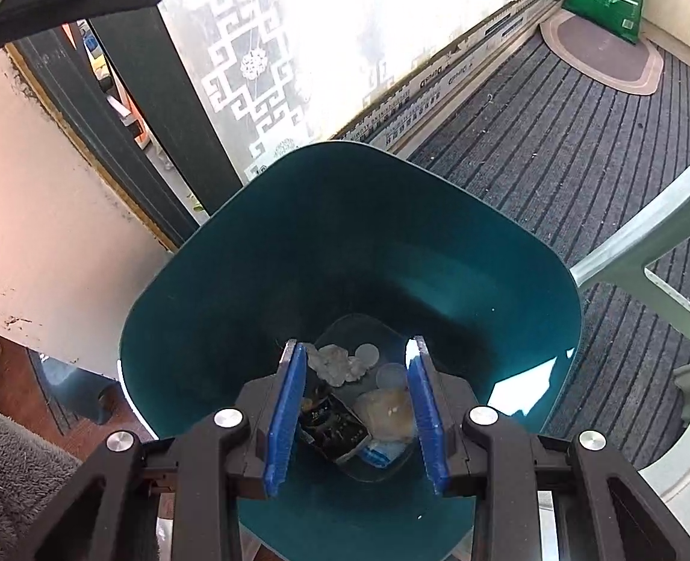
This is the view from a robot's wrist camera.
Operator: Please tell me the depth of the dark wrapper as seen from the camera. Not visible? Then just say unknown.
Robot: 39.3 cm.
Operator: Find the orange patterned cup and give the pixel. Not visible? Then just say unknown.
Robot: unknown
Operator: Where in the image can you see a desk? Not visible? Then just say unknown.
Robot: unknown
